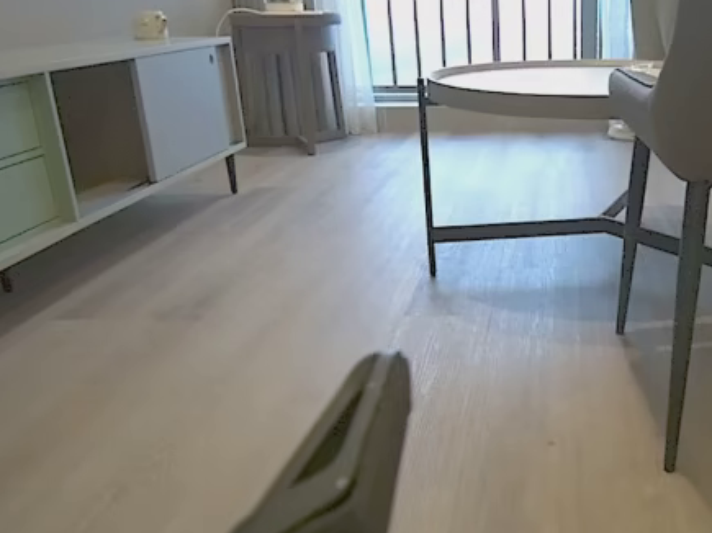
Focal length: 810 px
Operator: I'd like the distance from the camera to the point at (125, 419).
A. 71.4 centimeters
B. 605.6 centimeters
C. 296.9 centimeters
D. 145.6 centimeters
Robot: D
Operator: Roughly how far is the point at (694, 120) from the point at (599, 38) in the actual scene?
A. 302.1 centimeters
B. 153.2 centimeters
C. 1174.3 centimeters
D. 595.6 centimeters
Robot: A
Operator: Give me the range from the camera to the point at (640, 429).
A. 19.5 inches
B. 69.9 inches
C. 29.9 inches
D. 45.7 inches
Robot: D
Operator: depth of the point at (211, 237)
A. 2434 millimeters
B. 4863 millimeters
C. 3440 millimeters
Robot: A
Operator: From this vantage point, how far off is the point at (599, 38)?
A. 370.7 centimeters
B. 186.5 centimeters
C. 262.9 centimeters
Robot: A
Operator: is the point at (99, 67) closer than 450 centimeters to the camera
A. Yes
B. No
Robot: A
